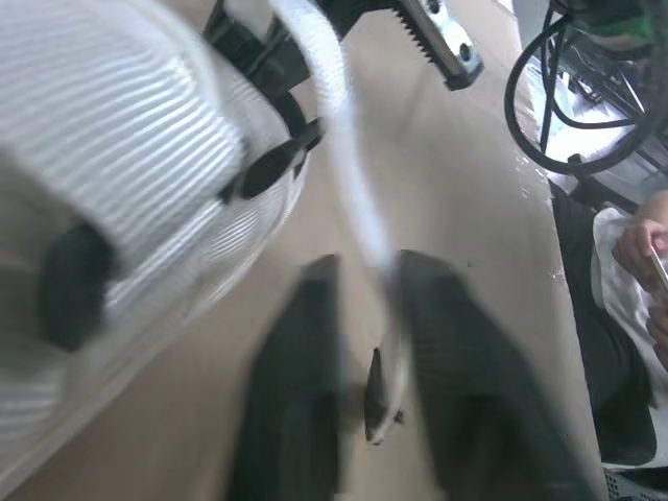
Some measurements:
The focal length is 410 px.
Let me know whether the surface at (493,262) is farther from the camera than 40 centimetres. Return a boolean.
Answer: false
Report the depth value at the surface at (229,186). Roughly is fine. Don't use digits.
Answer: eight centimetres
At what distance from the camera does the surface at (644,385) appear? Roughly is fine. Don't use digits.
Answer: seventy-nine centimetres
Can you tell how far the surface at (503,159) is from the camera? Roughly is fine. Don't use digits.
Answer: twenty-eight centimetres
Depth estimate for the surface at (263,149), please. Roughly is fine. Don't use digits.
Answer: eight centimetres
